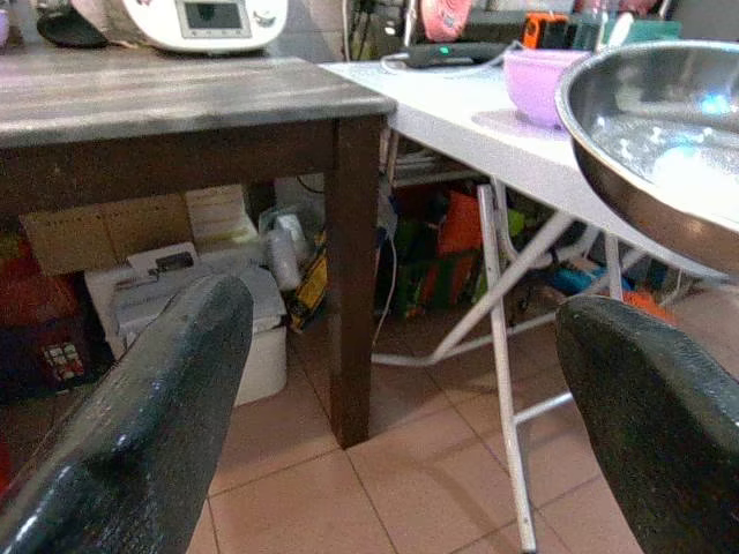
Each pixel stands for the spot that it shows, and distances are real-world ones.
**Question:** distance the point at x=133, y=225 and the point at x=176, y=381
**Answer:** ~41.4 in

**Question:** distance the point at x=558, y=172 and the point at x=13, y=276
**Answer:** ~42.0 in

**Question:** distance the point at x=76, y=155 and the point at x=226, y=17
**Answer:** ~18.2 in

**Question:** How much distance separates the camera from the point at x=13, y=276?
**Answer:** ~37.8 in

